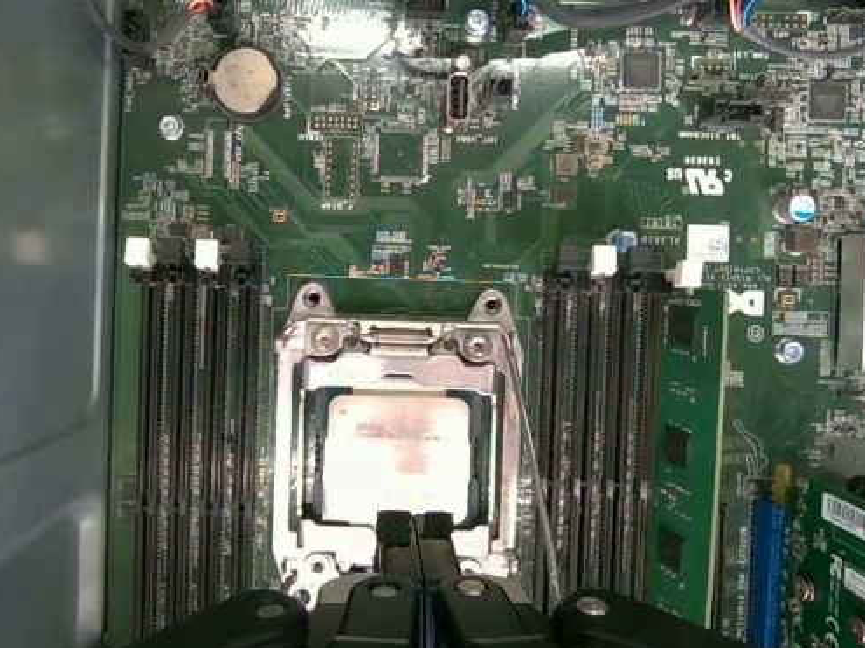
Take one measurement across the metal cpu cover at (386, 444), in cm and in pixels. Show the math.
Actual size ≈ 7.6 cm
Edges: (276, 441), (522, 448)
Apparent size = √((522 − 276)² + (448 − 441)²) = 246 px
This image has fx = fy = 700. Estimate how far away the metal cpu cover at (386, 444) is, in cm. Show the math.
Depth = focal length × actual size ÷ apparent size = 700 × 7.6 ÷ 246 = 21.6 cm
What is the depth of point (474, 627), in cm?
9.9
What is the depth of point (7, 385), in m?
0.16
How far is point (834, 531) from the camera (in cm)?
18.0
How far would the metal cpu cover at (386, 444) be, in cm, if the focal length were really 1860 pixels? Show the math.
Depth = focal length × actual size ÷ apparent size = 1860 × 7.6 ÷ 246 = 57.5 cm
